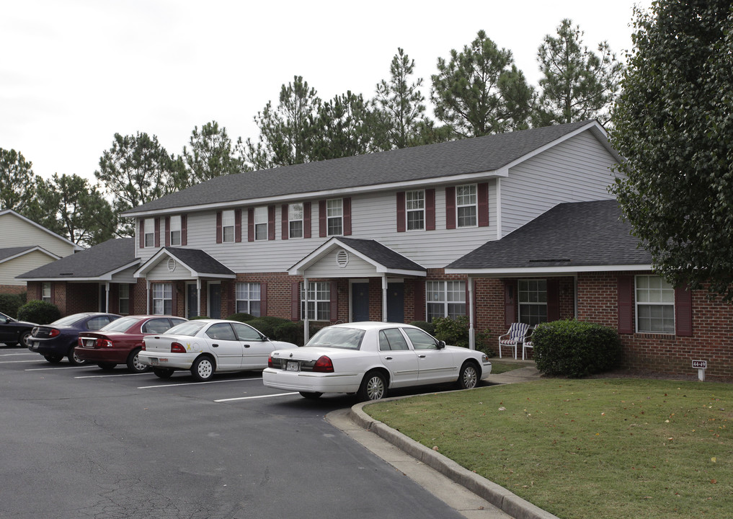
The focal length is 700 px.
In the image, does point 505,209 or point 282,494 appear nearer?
point 282,494

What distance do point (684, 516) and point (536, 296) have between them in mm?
15044

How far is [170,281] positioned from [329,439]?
23.2 m

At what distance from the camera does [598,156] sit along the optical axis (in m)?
25.6

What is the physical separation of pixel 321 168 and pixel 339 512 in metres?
25.2

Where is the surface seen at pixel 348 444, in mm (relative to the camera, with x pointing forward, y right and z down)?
(9336, -242, 2479)

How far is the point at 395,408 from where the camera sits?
11.5m

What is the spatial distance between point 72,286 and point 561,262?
2697 cm

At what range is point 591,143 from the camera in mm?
25125

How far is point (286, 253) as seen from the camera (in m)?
27.2

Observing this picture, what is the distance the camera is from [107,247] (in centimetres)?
3966

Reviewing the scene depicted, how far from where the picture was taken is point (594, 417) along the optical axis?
10172 millimetres

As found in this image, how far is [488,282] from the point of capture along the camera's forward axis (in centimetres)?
2138

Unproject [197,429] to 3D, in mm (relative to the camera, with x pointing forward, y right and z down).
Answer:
(10109, -2449, 2475)

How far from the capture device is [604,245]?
58.3 ft

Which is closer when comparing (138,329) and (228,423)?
(228,423)

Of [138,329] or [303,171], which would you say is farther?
[303,171]

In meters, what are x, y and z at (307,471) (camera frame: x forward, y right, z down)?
(7.81, -0.66, 2.37)

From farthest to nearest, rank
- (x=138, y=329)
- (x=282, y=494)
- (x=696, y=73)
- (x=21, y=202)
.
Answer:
(x=21, y=202) > (x=138, y=329) > (x=696, y=73) > (x=282, y=494)

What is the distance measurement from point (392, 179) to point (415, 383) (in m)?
11.7

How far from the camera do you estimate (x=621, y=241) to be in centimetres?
1775

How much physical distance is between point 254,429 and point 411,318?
43.3 ft

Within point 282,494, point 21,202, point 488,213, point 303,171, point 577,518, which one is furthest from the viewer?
point 21,202
